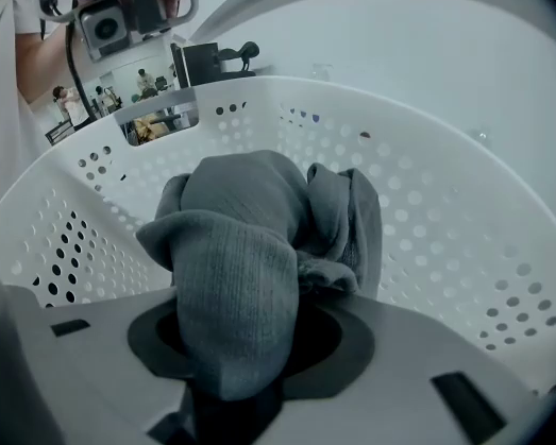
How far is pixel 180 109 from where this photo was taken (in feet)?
3.83

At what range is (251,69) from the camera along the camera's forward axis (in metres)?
0.91

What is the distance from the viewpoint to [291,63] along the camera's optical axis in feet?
2.16

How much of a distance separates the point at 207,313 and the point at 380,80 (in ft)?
2.56

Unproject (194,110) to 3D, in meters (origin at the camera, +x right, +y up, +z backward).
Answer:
(-0.836, 1.143, -1.283)

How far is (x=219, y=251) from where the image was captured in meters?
0.06

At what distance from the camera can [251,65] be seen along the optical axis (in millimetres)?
885

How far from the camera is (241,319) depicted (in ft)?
0.19

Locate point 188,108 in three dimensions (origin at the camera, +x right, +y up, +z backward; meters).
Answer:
(-0.858, 1.123, -1.212)

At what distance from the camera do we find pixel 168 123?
2.998 feet

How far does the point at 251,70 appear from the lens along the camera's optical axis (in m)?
0.92

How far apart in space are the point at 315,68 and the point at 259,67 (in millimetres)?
538

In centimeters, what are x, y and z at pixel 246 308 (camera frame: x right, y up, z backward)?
(-1.2, -3.4, -5.9)

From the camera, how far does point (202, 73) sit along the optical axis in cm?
108.1

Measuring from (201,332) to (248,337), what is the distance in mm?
20
